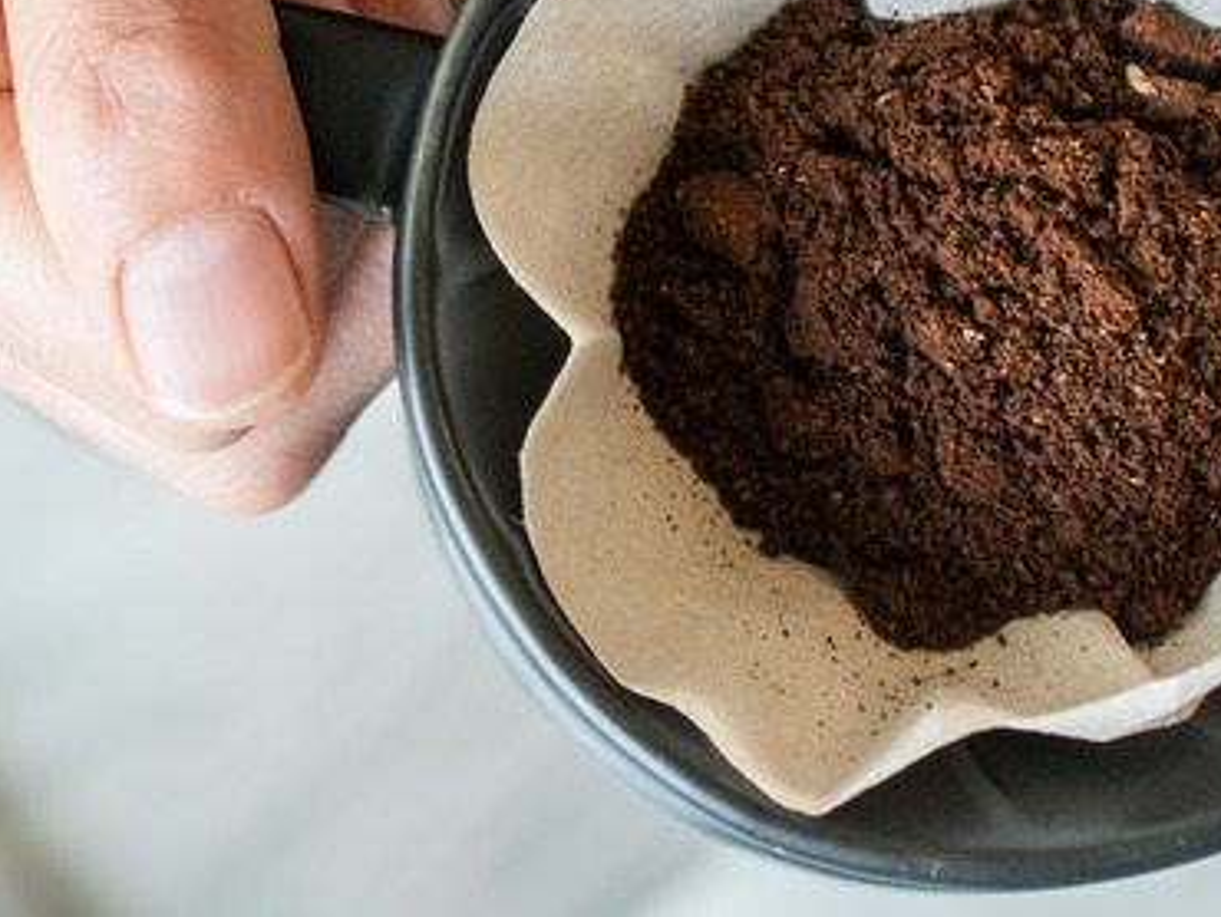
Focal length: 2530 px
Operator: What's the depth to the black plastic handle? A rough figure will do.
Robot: about 25 cm
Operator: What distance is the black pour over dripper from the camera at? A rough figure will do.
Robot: about 24 cm
